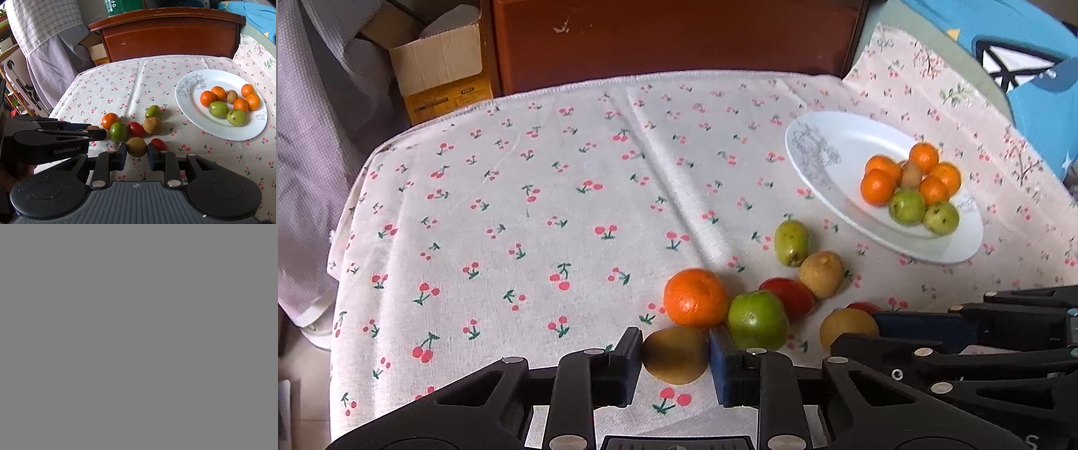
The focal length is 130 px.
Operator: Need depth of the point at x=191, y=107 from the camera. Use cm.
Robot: 20.7 centimetres.
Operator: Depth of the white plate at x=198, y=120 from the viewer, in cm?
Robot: It's roughly 18.3 centimetres from the lens.
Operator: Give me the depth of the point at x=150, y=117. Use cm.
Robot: I'd say 20.9 centimetres.
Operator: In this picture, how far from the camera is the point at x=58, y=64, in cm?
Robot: I'd estimate 48.5 centimetres.
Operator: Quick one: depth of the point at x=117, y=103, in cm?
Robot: It's about 27.3 centimetres away.
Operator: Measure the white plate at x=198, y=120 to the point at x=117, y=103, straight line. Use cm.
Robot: 16.8 centimetres or so.
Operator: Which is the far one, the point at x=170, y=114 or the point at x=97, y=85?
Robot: That's the point at x=97, y=85.
